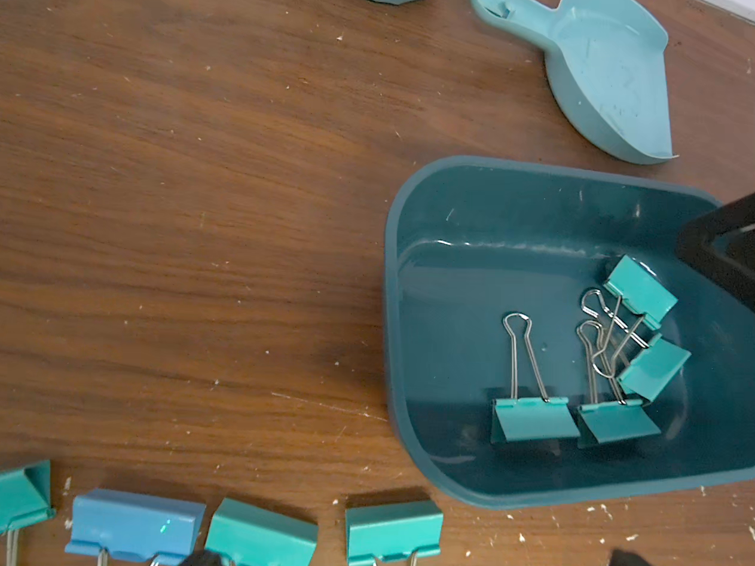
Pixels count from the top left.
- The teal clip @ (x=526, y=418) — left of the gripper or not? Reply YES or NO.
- NO
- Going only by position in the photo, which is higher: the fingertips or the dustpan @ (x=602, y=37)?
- the dustpan @ (x=602, y=37)
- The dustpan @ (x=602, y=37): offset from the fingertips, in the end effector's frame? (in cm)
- 16.9 cm to the right; 13.7 cm up; 35.5 cm forward
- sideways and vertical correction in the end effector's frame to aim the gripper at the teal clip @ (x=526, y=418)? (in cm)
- 7.2 cm to the right; 7.4 cm down
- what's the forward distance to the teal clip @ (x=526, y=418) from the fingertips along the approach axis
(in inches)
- roughly 5.3 in
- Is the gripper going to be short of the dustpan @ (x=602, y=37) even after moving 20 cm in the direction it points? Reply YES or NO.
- YES
